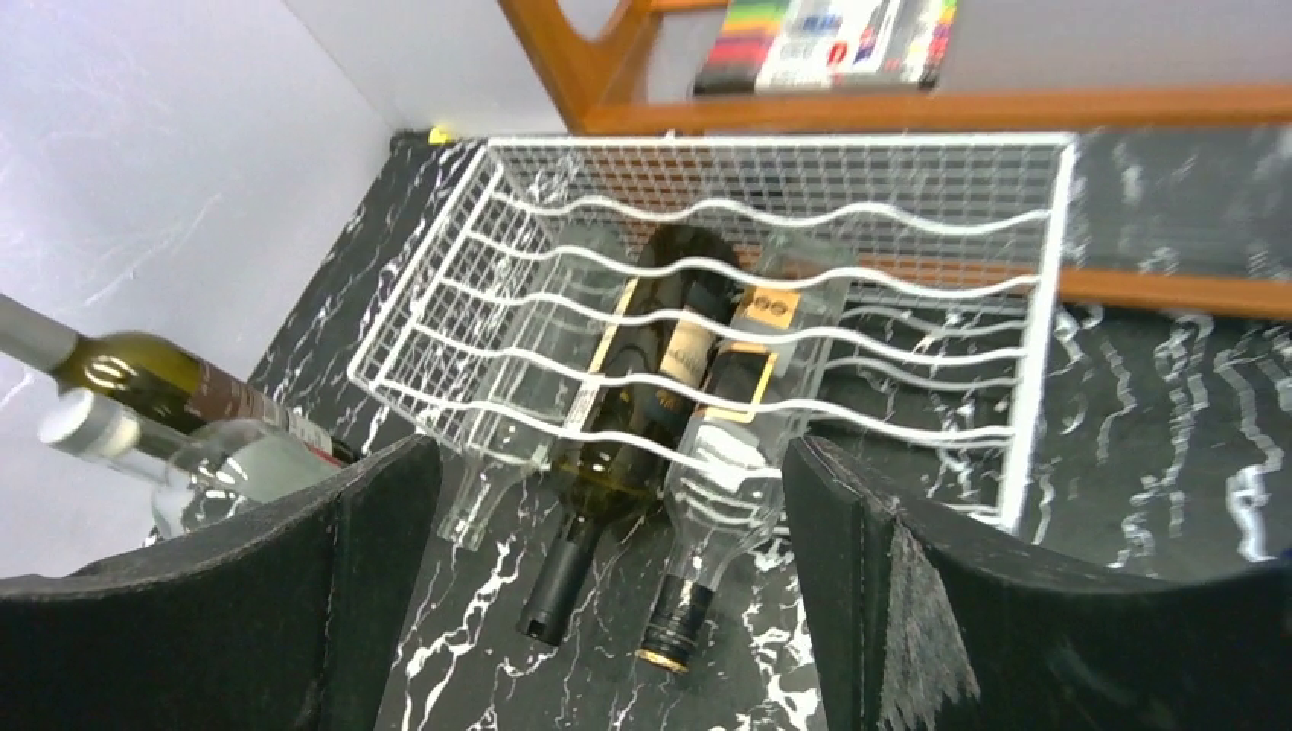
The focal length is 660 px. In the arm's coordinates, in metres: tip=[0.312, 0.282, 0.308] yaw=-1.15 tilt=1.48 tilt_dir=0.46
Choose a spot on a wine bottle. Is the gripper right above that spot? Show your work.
Wine bottle: pixel (607, 472)
Going straight down, the gripper lands at: (813, 668)
Offset right in the picture ≈ -0.100 m
Offset up in the picture ≈ 0.110 m
Picture right, in the arm's axes = (cos(yaw), sin(yaw)) = (cos(-1.15), sin(-1.15)) = (0.408, -0.913)
Picture up, in the arm's axes = (-sin(yaw), cos(yaw)) = (0.913, 0.408)
Move = offset right × picture right + offset up × picture up = -0.100 × (0.408, -0.913) + 0.110 × (0.913, 0.408) = (0.060, 0.136) m
New position = tip + move = (0.312, 0.282) + (0.060, 0.136) = (0.372, 0.418) m
Length of the move = √(0.060² + 0.136²) = 0.149 m
Lined up (within 0.02 m)? 0.149 ≥ 0.02, so no
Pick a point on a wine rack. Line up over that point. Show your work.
Wine rack: pixel (943, 204)
Going straight down, the gripper lands at: (813, 668)
Offset right in the picture ≈ 0.122 m
Offset up in the picture ≈ 0.208 m
Picture right, in the arm's axes = (cos(yaw), sin(yaw)) = (cos(-1.15), sin(-1.15)) = (0.408, -0.913)
Picture up, in the arm's axes = (-sin(yaw), cos(yaw)) = (0.913, 0.408)
Move = offset right × picture right + offset up × picture up = 0.122 × (0.408, -0.913) + 0.208 × (0.913, 0.408) = (0.240, -0.027) m
New position = tip + move = (0.312, 0.282) + (0.240, -0.027) = (0.552, 0.255) m
Length of the move = √(0.240² + (-0.027)²) = 0.242 m
Lined up to begin with (within 0.02 m)? 0.242 ≥ 0.02, so no
